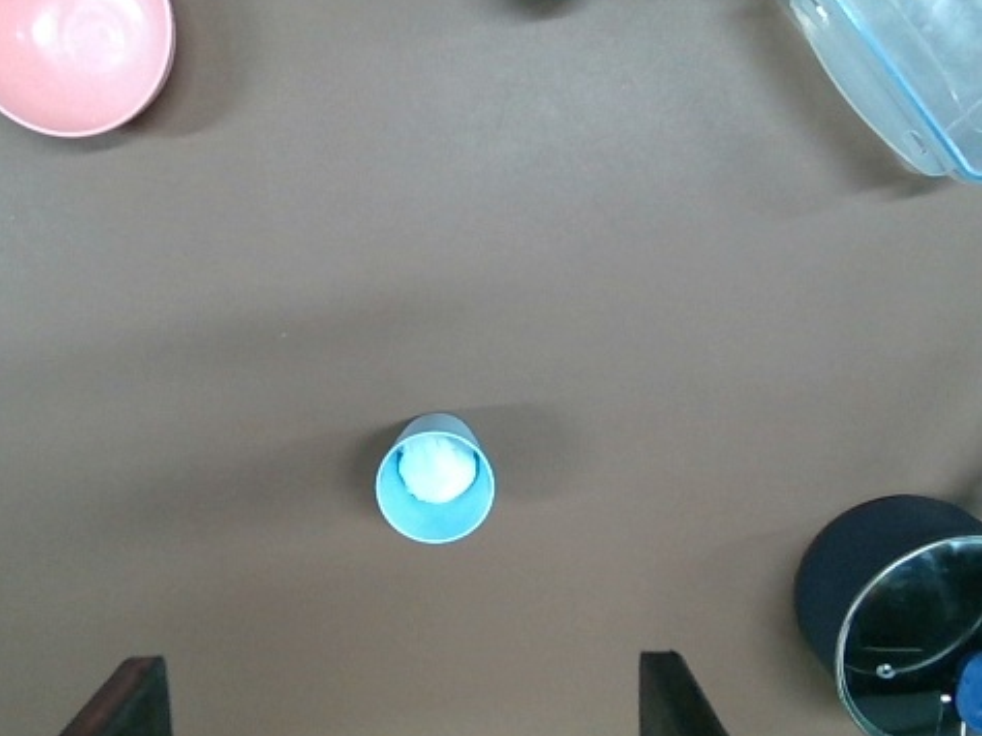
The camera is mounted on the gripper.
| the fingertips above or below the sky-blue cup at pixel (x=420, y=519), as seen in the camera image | below |
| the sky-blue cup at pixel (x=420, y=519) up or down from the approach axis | down |
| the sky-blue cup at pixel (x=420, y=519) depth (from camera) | 21.9 in |
